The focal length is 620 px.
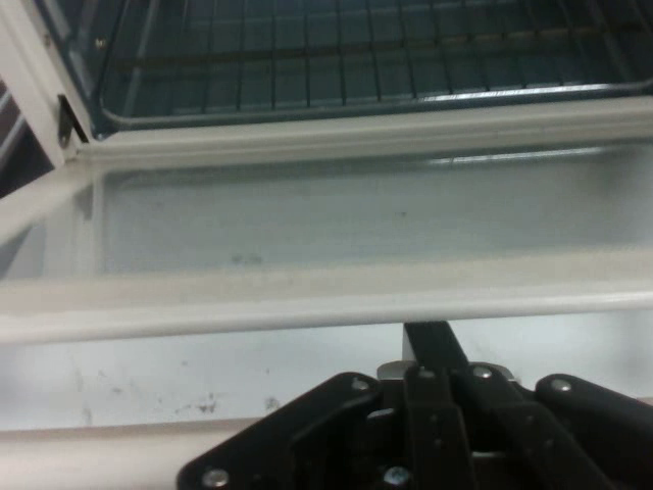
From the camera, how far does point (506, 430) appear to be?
111 millimetres

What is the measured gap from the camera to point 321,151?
384mm

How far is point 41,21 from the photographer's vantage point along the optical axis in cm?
31.4

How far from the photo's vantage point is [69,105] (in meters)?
0.35

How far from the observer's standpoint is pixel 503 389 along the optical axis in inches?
5.18

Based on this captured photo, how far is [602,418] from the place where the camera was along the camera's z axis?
4.97 inches

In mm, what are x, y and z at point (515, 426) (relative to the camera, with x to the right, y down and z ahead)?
(34, 33, 112)

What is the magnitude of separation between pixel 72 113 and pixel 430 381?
29.6 centimetres

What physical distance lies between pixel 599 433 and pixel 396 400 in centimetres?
4.2

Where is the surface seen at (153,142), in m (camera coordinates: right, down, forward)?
(-0.106, -0.062, 0.379)

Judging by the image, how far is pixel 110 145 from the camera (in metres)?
0.38

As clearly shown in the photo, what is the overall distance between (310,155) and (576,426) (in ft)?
0.92

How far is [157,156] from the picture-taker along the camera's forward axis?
38.9cm

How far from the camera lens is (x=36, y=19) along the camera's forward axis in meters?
0.31

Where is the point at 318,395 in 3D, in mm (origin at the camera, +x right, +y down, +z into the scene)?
(-2, 31, 128)

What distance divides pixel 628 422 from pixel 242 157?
11.98 inches

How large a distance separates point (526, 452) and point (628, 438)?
1.26 inches
